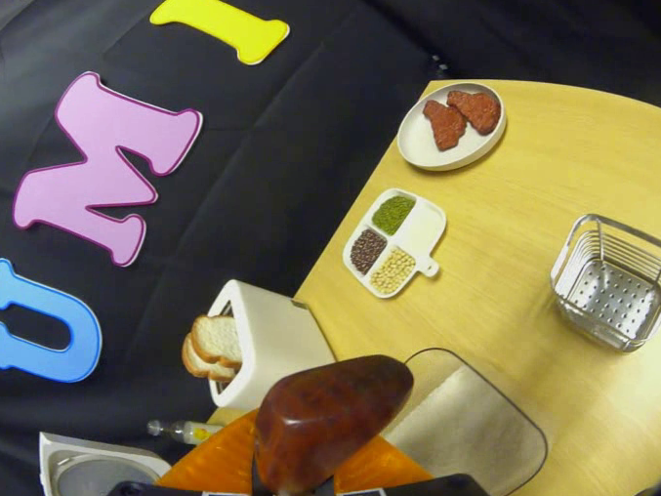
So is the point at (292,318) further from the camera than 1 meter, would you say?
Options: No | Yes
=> No
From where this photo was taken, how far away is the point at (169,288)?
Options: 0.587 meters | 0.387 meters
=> 0.587 meters
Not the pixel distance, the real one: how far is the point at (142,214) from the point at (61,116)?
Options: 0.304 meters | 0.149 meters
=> 0.304 meters
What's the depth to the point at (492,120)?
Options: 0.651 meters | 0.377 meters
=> 0.377 meters
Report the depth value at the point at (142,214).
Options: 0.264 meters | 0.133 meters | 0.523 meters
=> 0.523 meters
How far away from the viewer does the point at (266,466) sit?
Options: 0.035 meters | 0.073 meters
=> 0.073 meters
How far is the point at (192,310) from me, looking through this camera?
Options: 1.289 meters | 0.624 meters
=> 0.624 meters
